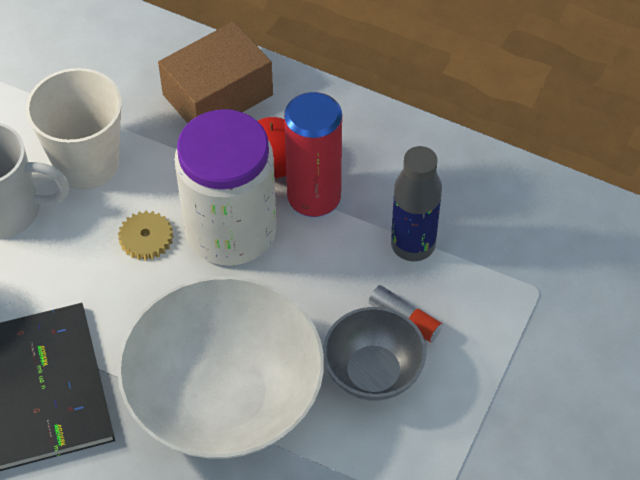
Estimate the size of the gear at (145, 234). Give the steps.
Physical size ≈ 5.1 cm
Edges: (119, 239), (172, 231)
Size in pixels = sqrt((172 - 119)^2 + (239 - 231)^2) = 54 px
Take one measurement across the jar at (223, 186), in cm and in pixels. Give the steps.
Physical size ≈ 8.6 cm
Edges: (179, 189), (274, 184)
Size in pixels = sqrt((274 - 179)^2 + (189 - 184)^2) = 95 px
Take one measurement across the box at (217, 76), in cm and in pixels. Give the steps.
Physical size ≈ 11.0 cm
Edges: (169, 102), (263, 53)
Size in pixels = sqrt((263 - 169)^2 + (102 - 53)^2) = 106 px
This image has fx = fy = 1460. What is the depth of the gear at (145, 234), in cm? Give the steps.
Depth = focal length * physical size / size in pixels = 1460 * 5.1 / 54 = 137.9 cm
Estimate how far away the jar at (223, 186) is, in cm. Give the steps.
Depth = focal length * physical size / size in pixels = 1460 * 8.6 / 95 = 132.2 cm
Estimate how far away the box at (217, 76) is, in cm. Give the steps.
Depth = focal length * physical size / size in pixels = 1460 * 11.0 / 106 = 151.5 cm
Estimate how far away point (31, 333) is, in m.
1.342
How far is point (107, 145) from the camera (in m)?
1.394
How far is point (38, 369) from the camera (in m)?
1.321
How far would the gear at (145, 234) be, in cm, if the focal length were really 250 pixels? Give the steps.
Depth = focal length * physical size / size in pixels = 250 * 5.1 / 54 = 23.6 cm
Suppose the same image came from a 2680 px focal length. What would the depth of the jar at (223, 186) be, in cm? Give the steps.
Depth = focal length * physical size / size in pixels = 2680 * 8.6 / 95 = 242.6 cm
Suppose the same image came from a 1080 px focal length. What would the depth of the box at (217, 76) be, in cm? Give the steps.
Depth = focal length * physical size / size in pixels = 1080 * 11.0 / 106 = 112.1 cm
